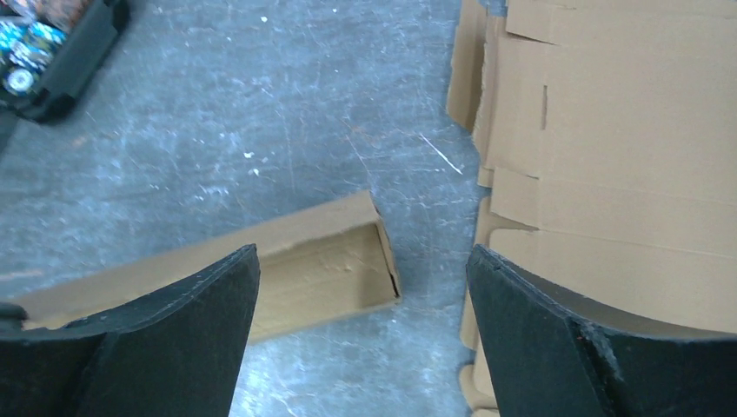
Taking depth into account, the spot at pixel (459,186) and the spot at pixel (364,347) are 20.3 cm apart.
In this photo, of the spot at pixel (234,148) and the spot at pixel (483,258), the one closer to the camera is the spot at pixel (483,258).
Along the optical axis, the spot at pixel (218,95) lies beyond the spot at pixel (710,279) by 11.2 cm.
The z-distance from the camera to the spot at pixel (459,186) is 42.6 cm.
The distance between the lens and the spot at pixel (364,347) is 38.7 cm.
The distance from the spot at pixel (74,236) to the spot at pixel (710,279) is 70.0 cm.
